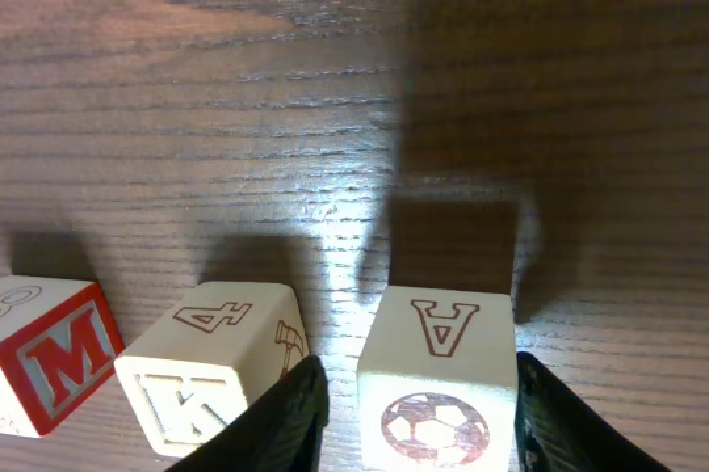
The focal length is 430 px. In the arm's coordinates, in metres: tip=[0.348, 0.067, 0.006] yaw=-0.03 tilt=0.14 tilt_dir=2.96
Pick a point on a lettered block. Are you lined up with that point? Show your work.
Lettered block: pixel (57, 338)
Going straight down, the gripper lands at: (410, 390)
Offset right in the picture ≈ -0.094 m
Offset up in the picture ≈ 0.000 m
Picture right, in the arm's axes = (cos(yaw), sin(yaw)) = (cos(-0.03), sin(-0.03)) = (1.000, -0.030)
Picture up, in the arm's axes = (-sin(yaw), cos(yaw)) = (0.030, 1.000)
Move = offset right × picture right + offset up × picture up = -0.094 × (1.000, -0.030) + 0.000 × (0.030, 1.000) = (-0.094, 0.003) m
Goal = tip + move = (0.348, 0.067) + (-0.094, 0.003) = (0.254, 0.070) m
Length of the move = √((-0.094)² + 0.003²) = 0.094 m
Lined up (within 0.02 m)? 0.094 ≥ 0.02, so no
